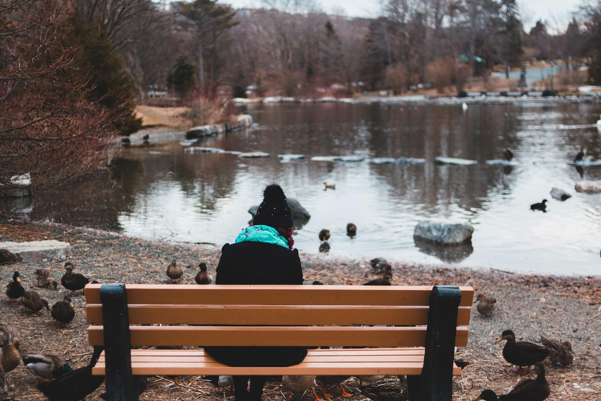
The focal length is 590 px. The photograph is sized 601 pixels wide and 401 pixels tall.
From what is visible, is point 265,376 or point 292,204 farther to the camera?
point 292,204

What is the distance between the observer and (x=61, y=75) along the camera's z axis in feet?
34.9

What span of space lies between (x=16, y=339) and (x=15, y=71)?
19.3 feet

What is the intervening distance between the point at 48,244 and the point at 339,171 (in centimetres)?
1314

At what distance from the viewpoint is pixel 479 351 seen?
214 inches

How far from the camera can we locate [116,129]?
15575 mm

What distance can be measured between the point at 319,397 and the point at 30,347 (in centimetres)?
239

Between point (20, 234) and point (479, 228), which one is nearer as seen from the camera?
point (20, 234)

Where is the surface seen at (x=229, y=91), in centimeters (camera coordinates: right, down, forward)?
(-791, -1204, 6518)

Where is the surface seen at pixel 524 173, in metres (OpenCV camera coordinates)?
(7.24, -0.88, 19.46)

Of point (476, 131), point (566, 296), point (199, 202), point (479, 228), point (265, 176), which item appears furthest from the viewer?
point (476, 131)

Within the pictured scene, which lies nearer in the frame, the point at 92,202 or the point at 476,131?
the point at 92,202

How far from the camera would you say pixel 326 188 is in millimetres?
16901

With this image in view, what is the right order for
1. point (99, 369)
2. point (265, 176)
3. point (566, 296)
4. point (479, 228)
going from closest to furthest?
point (99, 369) → point (566, 296) → point (479, 228) → point (265, 176)

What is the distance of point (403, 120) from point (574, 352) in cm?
3696

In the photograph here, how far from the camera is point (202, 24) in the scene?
216 feet

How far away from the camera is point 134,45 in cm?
3849

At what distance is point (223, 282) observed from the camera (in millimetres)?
3362

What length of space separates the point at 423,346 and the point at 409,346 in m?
0.11

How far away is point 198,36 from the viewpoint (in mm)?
65828

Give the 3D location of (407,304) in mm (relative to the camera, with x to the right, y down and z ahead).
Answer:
(548, 530, 3066)

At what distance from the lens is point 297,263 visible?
3.32m

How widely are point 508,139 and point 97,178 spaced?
781 inches
